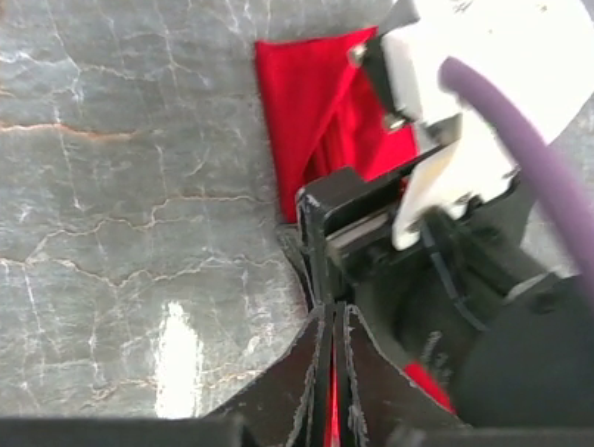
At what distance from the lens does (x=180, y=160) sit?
280 mm

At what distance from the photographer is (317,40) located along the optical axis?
30.5 cm

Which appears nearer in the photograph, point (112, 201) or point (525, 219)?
point (525, 219)

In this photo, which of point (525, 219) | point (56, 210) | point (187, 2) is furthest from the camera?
point (187, 2)

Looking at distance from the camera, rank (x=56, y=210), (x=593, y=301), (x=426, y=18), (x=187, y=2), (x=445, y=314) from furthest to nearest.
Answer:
(x=187, y=2) → (x=56, y=210) → (x=445, y=314) → (x=426, y=18) → (x=593, y=301)

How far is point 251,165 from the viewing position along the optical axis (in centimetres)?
29.6

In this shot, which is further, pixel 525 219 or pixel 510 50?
pixel 525 219

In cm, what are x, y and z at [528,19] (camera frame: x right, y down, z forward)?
(5.9, -5.2, 14.6)

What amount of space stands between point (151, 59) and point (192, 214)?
2.88 inches

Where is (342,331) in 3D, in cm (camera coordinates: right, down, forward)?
(1.0, 2.4, 12.8)

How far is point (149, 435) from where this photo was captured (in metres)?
0.034

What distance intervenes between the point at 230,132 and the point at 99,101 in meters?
0.061

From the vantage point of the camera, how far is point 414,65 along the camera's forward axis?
14.1 centimetres

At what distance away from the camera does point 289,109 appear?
0.975 feet

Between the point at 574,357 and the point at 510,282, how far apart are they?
81 millimetres

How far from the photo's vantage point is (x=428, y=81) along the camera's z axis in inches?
5.61

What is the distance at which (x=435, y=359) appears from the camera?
0.605 ft

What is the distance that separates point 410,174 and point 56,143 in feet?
0.514

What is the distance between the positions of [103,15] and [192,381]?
17.4 cm

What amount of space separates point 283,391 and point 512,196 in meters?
0.138

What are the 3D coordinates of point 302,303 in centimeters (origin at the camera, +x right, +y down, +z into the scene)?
(0.3, 4.3, 31.3)

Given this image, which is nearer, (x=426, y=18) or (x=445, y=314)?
(x=426, y=18)

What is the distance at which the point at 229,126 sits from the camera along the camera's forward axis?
0.290 metres
